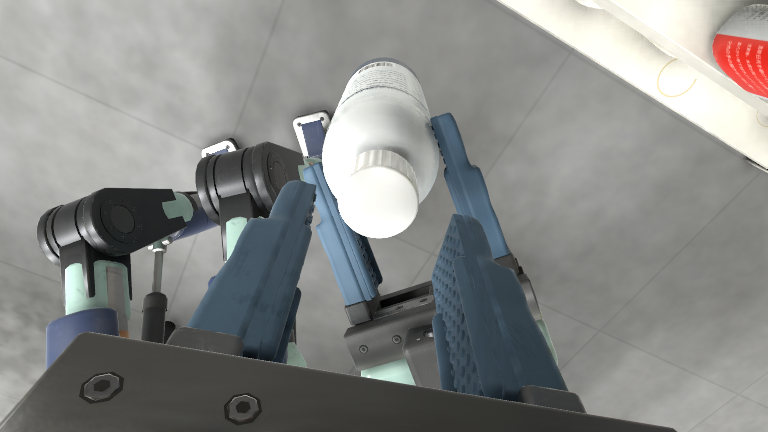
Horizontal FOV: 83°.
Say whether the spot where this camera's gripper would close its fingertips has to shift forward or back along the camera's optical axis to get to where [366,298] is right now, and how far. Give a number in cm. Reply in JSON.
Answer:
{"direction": "forward", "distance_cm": 6.8}

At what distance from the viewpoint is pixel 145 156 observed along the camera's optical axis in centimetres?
89.9

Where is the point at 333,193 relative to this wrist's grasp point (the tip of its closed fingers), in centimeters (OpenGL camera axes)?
(-2.1, 1.7, -5.0)

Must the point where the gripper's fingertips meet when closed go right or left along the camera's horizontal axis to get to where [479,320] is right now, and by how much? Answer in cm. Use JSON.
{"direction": "right", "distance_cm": 2.5}

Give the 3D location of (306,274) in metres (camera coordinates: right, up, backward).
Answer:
(-0.186, -0.140, -1.037)

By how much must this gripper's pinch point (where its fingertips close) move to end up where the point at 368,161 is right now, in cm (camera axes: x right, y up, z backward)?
(-0.4, 2.7, -1.4)

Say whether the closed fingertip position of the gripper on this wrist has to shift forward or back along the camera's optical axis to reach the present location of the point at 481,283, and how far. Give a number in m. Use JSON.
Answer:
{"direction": "back", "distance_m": 0.039}

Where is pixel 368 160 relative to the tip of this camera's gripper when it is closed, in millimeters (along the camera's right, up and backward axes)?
(-4, 28, -15)

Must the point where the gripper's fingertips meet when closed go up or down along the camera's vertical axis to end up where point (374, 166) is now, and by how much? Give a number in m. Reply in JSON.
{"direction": "up", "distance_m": 0.024}

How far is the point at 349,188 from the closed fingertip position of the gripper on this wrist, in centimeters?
2.3

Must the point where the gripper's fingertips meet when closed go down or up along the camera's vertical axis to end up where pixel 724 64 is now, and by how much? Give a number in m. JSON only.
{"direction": "up", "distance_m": 0.110}

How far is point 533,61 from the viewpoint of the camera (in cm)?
80.2

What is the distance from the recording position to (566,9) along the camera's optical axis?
0.670 m

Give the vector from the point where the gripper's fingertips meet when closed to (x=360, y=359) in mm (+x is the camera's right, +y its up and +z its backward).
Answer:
(-9, -66, -63)

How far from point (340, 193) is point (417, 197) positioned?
0.098 ft

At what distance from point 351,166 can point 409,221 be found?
0.032 meters

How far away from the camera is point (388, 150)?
18.3 centimetres

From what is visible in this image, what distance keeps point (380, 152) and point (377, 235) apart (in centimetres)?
3.4

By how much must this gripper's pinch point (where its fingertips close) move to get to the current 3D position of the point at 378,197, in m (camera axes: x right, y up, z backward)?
(0.000, 0.013, -0.013)

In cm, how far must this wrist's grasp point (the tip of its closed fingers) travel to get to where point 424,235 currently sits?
83.5
